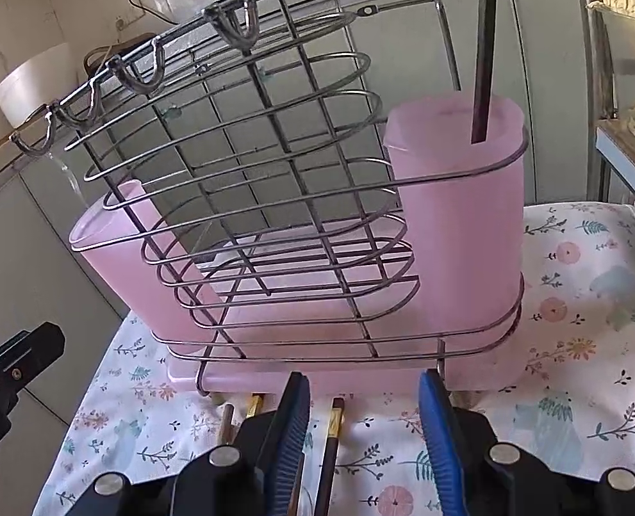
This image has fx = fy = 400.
How much is the distance from pixel <405, 120> to pixel <276, 429>?
[A] 0.07 metres
[B] 0.13 metres
[B]
How much is the distance from pixel <514, 498> to pixel <39, 246>?
[A] 2.24 metres
[B] 1.06 metres
[C] 4.74 metres
[B]
How much is the distance from pixel <114, 98> to pixel <473, 314>?
[A] 1.18 metres
[B] 1.84 metres
[A]
Looking at this photo, is pixel <114, 98> or pixel <88, 437> farther from where the picture was taken?
[A] pixel <114, 98>
[B] pixel <88, 437>
[A]
Of pixel <405, 120> and pixel <473, 314>, which one is farther from the camera?
[A] pixel <473, 314>
[B] pixel <405, 120>
[A]
Can you tell me whether pixel <514, 498> or pixel <276, 429> is closer to the camera?
[A] pixel <514, 498>
[B] pixel <276, 429>
[A]
Give the depth of pixel <39, 246> relative to the camera.
[A] 1.28 metres
[B] 2.02 metres
[C] 0.81 metres
[C]
